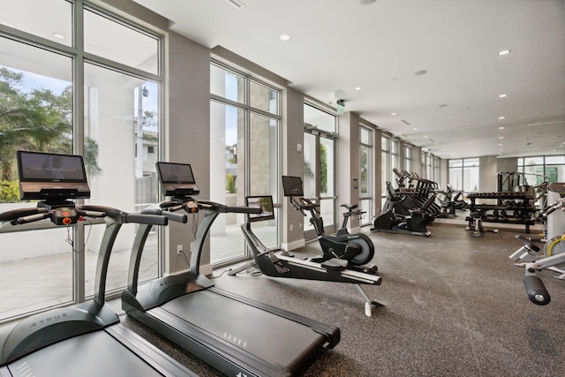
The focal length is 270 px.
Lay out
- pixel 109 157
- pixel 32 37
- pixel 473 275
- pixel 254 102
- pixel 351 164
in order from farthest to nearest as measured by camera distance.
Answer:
pixel 351 164 → pixel 254 102 → pixel 473 275 → pixel 109 157 → pixel 32 37

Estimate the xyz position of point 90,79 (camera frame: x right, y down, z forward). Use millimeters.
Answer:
(-2095, -1195, 2980)

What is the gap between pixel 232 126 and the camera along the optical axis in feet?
15.1

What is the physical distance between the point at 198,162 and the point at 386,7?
9.55 feet

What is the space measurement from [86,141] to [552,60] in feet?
21.2

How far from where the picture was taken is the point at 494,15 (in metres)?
3.07

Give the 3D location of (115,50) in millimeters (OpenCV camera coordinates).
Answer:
(-1919, -1580, 3133)

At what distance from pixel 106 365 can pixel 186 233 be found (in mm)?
2009

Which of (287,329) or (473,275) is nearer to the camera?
(287,329)

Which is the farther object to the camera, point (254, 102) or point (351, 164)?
point (351, 164)

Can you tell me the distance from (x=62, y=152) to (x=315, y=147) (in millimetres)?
4943

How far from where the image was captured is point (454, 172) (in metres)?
7.76

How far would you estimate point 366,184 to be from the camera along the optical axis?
8.61 m

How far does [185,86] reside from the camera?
3.62 meters

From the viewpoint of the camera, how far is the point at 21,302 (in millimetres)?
2639

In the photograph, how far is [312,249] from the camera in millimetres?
5438

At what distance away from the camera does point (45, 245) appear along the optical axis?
9.08 feet

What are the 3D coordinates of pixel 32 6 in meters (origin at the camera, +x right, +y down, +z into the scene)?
(-2.36, -1.71, 2.57)

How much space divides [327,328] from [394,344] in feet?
1.91

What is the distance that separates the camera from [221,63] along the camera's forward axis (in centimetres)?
427

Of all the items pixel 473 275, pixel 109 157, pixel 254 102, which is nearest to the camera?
pixel 109 157

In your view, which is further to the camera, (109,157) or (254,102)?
(254,102)

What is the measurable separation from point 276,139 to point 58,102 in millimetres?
3450
